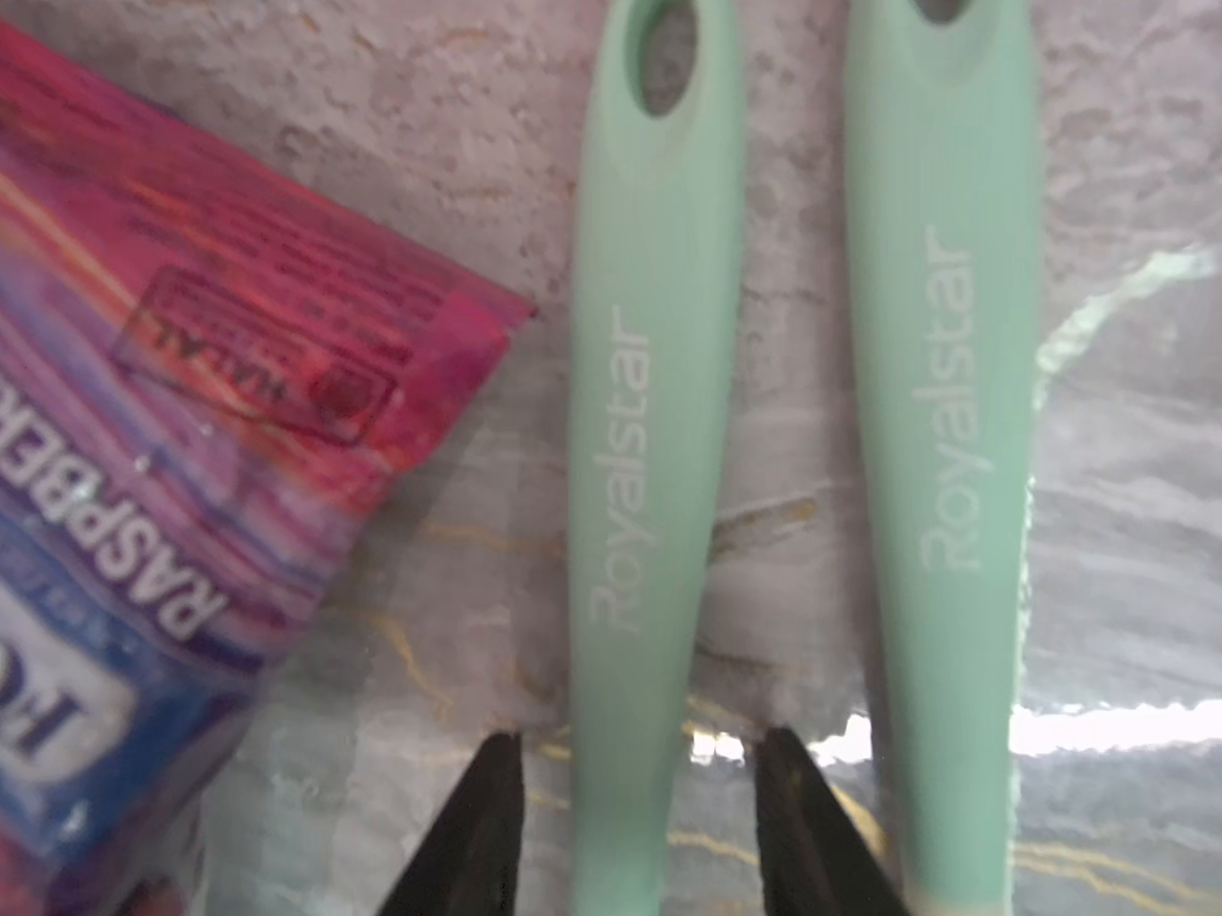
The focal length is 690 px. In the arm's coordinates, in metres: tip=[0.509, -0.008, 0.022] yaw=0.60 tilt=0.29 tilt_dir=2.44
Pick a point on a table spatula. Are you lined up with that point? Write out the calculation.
Table spatula: at (651, 405)
Going straight down, the gripper lands at: (642, 762)
Offset right in the image: about 0.002 m
Offset up in the image: about 0.049 m
Image right, in the arm's axes = (cos(yaw), sin(yaw)) = (cos(0.60), sin(0.60)) = (0.825, 0.565)
Image up, in the arm's axes = (-sin(yaw), cos(yaw)) = (-0.565, 0.825)
Move = offset right * image right + offset up * image up = 0.002 * (0.825, 0.565) + 0.049 * (-0.565, 0.825) = (-0.026, 0.042) m
Goal = tip + move = (0.509, -0.008) + (-0.026, 0.042) = (0.483, 0.034) m
Length of the move = sqrt((-0.026)^2 + 0.042^2) = 0.049 m
Lined up (within 0.02 m)? 0.049 >= 0.02, so no
